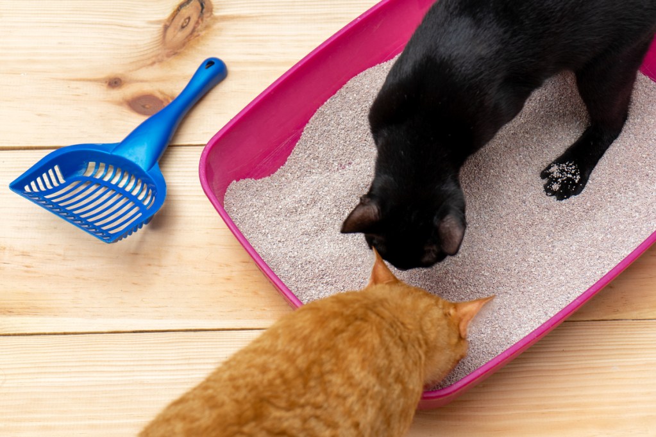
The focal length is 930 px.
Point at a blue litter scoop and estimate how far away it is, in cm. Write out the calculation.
Position in the image: (115, 170)
Edges: (54, 213), (226, 75)
Apparent span = sqrt((226 - 54)^2 + (213 - 75)^2) = 221 px
Real span: about 24.0 cm
Depth = focal length * real span / apparent span = 930 * 24.0 / 221 = 101.0 cm
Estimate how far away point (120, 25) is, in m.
1.11
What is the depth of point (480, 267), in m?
0.99
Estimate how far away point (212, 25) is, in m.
1.10
